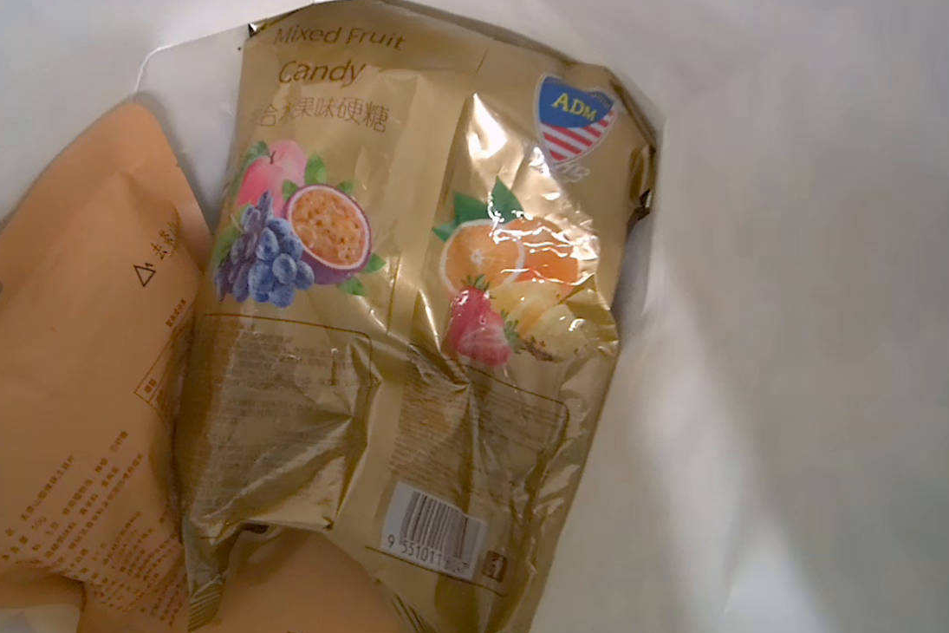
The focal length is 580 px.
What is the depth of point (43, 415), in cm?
20.4
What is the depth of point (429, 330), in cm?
23.2
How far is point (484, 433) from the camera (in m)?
0.24
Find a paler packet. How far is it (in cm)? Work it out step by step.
Position in the image: (441, 188)
Edges: (197, 316), (602, 400)
Size in pixels = sqrt((602 - 197)^2 + (400 - 316)^2) = 414 px
Actual size ≈ 16.8 cm
Distance = focal length * actual size / size in pixels = 580 * 16.8 / 414 = 23.5 cm
